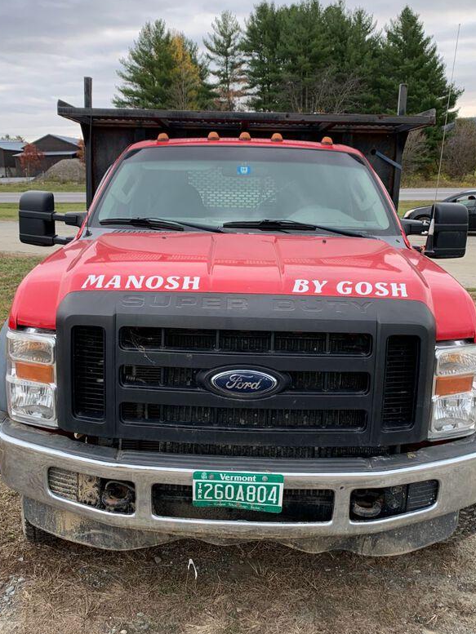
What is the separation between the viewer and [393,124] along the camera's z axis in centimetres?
512

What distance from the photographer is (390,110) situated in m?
43.8

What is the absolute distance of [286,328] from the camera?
7.65 ft

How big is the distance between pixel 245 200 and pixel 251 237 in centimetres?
61

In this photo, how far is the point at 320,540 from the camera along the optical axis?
262 cm

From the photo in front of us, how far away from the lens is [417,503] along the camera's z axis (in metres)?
2.54

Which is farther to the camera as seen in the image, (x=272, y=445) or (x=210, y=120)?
(x=210, y=120)

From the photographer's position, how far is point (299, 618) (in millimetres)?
2721

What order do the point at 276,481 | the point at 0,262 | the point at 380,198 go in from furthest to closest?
the point at 0,262 → the point at 380,198 → the point at 276,481

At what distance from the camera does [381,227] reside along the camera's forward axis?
147 inches

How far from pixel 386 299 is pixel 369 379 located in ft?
1.05

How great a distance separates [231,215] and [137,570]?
2.01 meters

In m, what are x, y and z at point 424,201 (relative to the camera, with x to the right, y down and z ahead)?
(8.61, -5.33, 29.19)

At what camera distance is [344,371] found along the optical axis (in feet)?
7.86

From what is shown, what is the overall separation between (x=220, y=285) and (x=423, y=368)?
0.85 meters

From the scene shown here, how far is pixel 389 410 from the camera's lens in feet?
8.16

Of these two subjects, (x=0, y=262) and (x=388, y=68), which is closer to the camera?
(x=0, y=262)

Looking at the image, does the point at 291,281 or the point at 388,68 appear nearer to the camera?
the point at 291,281

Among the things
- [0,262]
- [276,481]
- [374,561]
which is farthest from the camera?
[0,262]

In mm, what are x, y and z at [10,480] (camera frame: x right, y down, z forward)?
(-949, 680, 2589)

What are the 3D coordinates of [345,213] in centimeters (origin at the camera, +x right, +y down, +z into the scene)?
(66, -64, 386)

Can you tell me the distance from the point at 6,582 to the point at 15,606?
188 mm

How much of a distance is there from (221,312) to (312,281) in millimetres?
428
